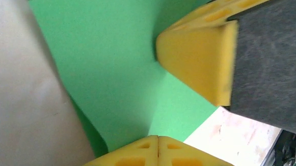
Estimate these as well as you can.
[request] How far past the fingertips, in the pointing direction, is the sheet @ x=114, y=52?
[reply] 0.7 cm
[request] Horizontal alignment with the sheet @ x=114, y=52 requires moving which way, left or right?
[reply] Left
